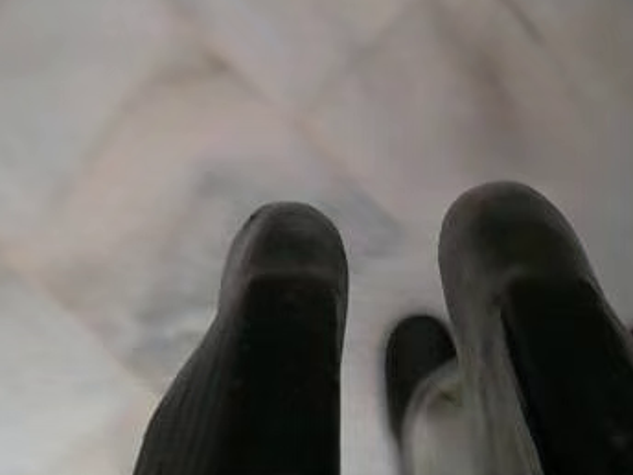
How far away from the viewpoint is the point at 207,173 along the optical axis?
652 mm

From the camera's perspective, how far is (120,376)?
659 millimetres

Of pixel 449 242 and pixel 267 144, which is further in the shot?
pixel 267 144

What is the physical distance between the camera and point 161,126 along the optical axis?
651 mm

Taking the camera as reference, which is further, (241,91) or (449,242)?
(241,91)

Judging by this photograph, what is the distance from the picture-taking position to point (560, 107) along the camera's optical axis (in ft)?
2.110

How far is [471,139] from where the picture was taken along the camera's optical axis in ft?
2.118

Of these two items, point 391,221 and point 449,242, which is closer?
point 449,242

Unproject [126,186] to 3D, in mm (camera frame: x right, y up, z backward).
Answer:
(-165, 44, -653)

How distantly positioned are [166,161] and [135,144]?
3.1cm

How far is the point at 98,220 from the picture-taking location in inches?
25.79

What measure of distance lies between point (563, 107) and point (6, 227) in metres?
0.497

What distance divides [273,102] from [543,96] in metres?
0.237

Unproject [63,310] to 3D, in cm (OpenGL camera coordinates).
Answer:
(-21.9, -6.3, -65.8)

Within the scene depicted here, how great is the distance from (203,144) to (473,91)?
0.241 meters

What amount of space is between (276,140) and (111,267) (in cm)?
18.1

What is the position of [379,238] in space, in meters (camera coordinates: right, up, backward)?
(0.056, -0.001, -0.650)

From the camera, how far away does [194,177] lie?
2.139 feet

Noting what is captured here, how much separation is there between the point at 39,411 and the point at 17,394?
0.94 inches

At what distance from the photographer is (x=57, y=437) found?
662 mm

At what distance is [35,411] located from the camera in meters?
0.661
